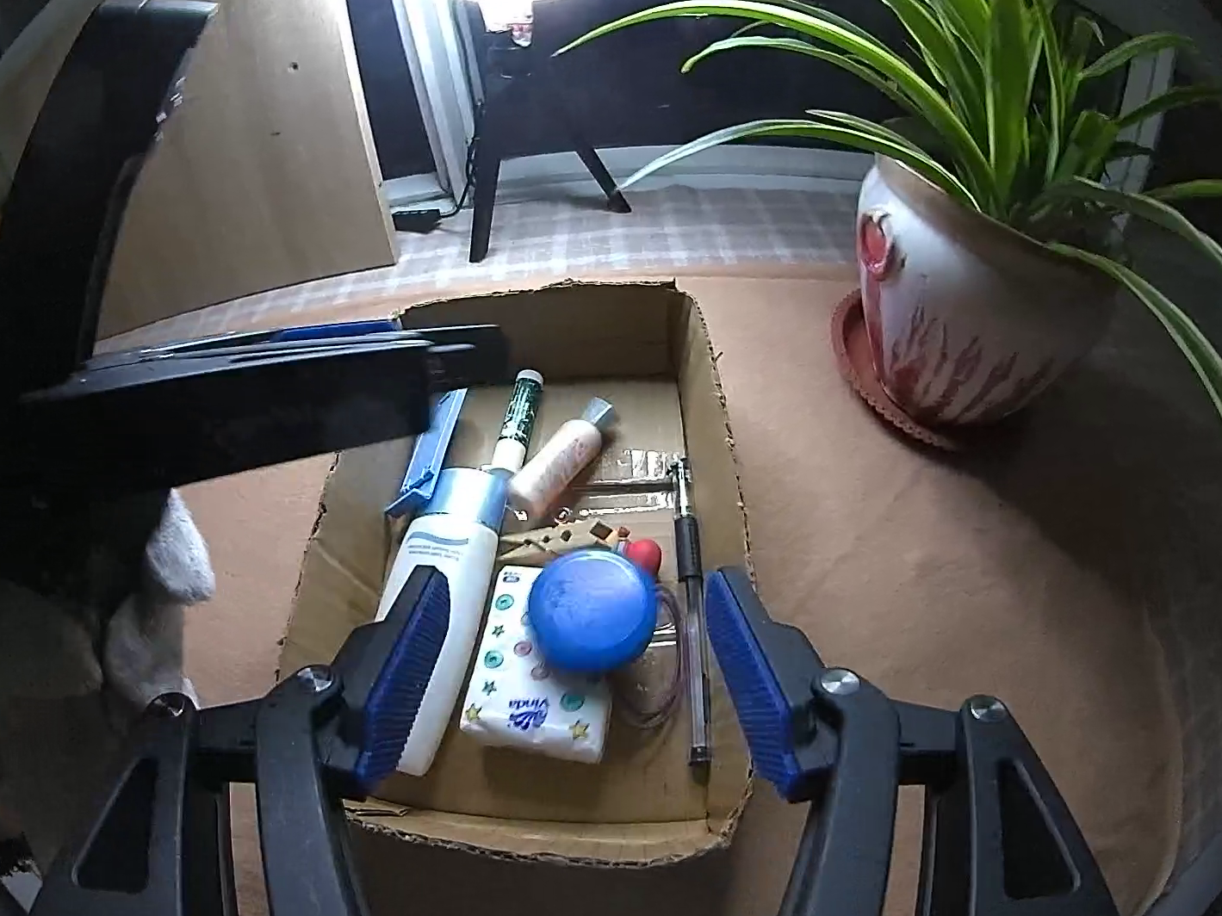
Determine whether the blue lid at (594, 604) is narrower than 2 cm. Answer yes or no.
No

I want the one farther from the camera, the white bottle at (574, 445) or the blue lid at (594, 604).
white bottle

